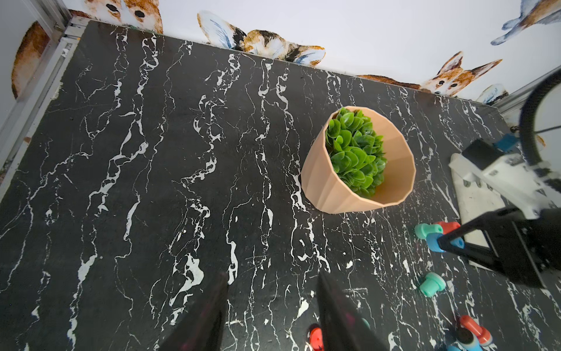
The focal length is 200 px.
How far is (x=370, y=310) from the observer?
297 mm

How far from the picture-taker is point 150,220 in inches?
10.58

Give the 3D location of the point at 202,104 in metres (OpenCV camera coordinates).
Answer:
(-0.129, -0.112, 0.354)

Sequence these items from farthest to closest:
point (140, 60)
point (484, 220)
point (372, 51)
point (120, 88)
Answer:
point (372, 51)
point (140, 60)
point (120, 88)
point (484, 220)

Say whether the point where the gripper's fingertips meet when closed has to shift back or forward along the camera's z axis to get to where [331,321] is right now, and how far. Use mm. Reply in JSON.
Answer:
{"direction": "back", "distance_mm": 23}

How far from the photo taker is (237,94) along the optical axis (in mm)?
382

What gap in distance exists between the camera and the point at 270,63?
17.06 inches

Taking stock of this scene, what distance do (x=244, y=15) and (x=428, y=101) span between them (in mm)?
510

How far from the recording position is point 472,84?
566mm

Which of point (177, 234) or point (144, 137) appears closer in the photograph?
point (177, 234)

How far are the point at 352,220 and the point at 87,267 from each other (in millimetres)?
379

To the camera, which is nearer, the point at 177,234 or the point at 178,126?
the point at 177,234

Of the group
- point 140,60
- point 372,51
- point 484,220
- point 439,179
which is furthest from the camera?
point 372,51

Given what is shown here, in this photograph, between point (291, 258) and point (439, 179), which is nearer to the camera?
point (291, 258)

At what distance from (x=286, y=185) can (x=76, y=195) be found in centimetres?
29.3

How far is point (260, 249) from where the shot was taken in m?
0.29

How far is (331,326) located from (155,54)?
461mm

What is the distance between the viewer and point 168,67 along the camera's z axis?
0.36 metres

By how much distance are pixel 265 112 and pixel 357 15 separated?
267 mm

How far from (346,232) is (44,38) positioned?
0.62m

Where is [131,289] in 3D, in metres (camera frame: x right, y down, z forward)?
(-0.173, 0.134, 0.238)

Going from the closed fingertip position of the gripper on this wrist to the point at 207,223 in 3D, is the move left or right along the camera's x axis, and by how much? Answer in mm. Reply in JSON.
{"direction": "left", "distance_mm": 97}

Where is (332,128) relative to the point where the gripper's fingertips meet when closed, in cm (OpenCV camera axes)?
(7.4, -10.2, 15.6)

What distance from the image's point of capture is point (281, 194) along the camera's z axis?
0.33 metres

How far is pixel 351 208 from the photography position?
256 millimetres

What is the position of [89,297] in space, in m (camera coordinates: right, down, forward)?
(-0.213, 0.137, 0.226)

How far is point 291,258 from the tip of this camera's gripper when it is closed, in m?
0.21
